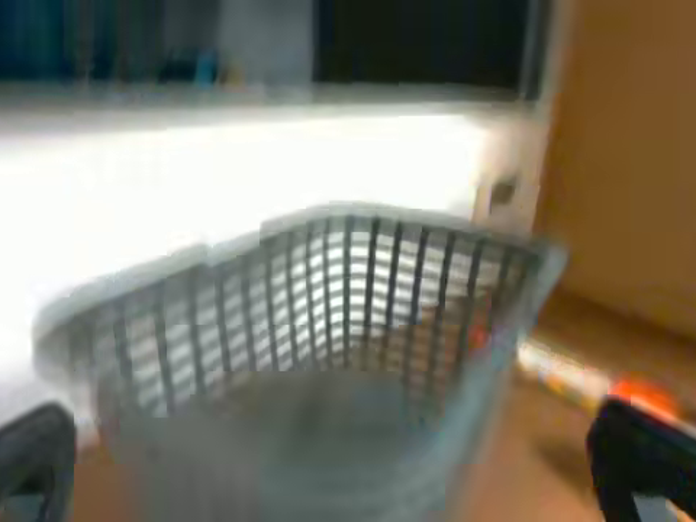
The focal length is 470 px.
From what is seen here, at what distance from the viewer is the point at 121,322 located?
0.38m

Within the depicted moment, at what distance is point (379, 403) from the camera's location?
23.64 inches

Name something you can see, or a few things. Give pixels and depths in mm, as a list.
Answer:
- container (322, 334): 642 mm

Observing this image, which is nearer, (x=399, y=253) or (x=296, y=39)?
(x=399, y=253)

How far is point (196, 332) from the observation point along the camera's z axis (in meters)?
0.46

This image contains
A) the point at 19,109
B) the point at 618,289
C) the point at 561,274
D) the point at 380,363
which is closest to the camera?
the point at 19,109

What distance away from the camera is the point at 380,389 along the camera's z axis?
0.63m

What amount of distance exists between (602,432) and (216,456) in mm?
200

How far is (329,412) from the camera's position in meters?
0.58

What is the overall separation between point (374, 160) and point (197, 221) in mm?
295

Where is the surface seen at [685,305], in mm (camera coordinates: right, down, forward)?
(656, 86, 900)

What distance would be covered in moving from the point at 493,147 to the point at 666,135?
0.33m

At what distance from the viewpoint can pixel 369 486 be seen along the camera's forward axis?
21.4cm

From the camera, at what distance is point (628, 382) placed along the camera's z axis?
2.355 ft

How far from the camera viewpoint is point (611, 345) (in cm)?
81.0

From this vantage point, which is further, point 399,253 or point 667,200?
point 667,200

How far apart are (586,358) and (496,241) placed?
0.37 m

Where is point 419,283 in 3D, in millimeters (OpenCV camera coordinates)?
(94, 30, 618)
